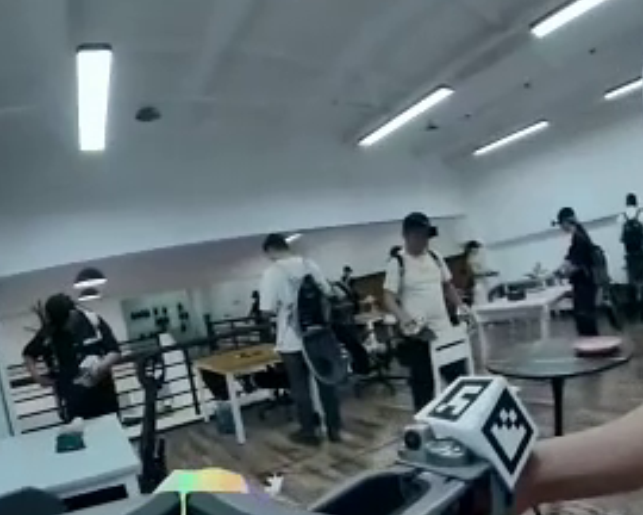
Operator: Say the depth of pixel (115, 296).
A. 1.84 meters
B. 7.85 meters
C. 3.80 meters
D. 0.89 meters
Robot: C
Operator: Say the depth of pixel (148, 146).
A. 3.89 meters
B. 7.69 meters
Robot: A
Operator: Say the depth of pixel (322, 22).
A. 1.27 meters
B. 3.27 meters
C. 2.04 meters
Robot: B
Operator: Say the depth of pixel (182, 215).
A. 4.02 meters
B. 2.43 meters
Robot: A
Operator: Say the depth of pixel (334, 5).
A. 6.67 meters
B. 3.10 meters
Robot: B
